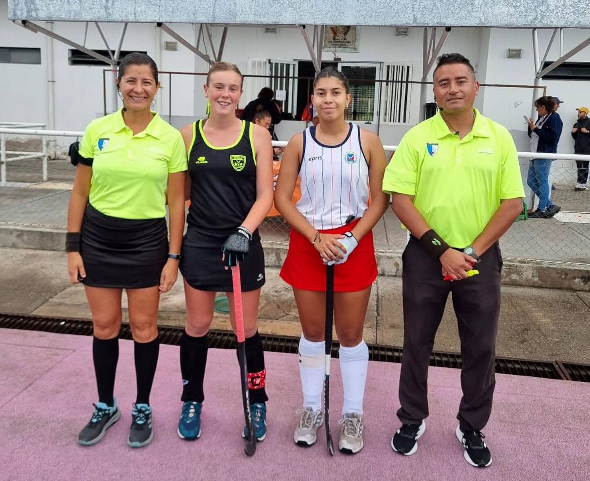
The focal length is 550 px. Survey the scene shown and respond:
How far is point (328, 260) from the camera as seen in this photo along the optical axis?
2.46 meters

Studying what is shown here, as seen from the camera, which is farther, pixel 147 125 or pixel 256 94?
pixel 256 94

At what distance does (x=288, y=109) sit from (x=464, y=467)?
10.2 m

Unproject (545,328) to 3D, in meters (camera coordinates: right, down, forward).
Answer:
(1.95, 0.68, 4.31)

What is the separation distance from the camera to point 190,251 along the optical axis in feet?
8.64

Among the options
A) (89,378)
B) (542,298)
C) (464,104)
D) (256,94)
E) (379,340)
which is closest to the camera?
(464,104)

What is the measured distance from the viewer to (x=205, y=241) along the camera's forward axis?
261 cm

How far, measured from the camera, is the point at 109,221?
2.53 m

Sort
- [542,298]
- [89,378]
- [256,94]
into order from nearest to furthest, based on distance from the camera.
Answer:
1. [89,378]
2. [542,298]
3. [256,94]

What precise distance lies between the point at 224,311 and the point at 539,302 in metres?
2.74

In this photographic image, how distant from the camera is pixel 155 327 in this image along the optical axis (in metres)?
2.75

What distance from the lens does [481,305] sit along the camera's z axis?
2.50m

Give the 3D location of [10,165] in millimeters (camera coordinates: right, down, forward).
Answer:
(-5122, -1350, 9961)

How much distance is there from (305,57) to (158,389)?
9.86 metres

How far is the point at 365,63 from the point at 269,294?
27.0 ft

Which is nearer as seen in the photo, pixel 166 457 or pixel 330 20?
pixel 166 457

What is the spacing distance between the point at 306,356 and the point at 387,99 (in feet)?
32.3

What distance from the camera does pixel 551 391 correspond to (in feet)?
10.9

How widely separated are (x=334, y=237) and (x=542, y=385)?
1.84 m

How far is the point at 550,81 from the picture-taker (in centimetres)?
1120

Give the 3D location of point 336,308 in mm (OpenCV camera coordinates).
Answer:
(200, 330, 2676)

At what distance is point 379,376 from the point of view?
3473 mm

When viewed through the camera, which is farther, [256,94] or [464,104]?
[256,94]
